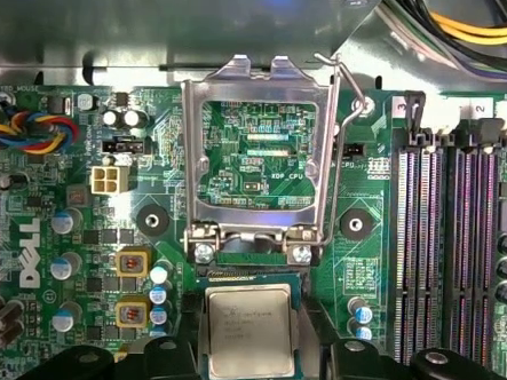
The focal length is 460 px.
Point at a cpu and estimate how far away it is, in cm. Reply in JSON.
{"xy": [250, 332], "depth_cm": 16.2}
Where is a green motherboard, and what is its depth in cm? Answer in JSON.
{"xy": [41, 231], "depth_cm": 17.0}
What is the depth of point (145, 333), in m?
0.169
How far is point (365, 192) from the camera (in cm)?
16.7
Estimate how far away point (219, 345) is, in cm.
16.2
